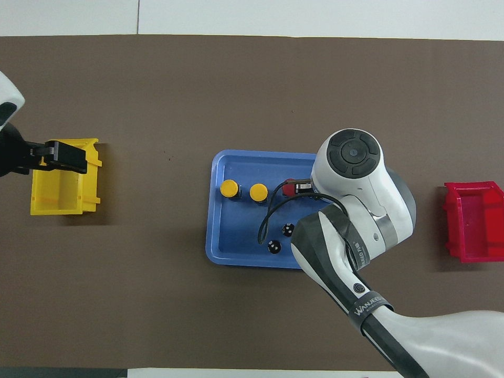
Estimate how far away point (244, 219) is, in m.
0.847
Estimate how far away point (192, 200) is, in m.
0.852
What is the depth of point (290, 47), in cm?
89.3
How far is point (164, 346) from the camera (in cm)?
81.6
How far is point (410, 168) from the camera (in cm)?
86.5
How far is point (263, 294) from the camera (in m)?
0.833
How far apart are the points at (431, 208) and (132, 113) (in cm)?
75.7
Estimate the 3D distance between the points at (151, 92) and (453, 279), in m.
0.849
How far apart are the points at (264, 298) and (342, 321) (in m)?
0.183
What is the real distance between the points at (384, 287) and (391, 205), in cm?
42.6
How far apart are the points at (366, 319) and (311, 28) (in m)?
0.746
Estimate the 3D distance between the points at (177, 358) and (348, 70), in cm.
78.9
